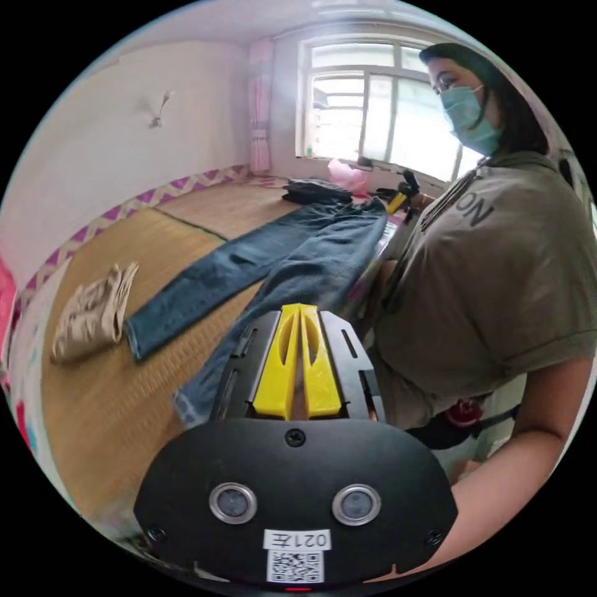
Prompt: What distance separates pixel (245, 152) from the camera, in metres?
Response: 2.030

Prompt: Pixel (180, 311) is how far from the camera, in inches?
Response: 15.9

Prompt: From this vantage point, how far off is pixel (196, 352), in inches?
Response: 13.2

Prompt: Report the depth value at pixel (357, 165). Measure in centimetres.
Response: 158.4

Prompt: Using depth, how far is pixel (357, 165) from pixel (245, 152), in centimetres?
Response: 174.3

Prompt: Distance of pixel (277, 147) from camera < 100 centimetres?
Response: No

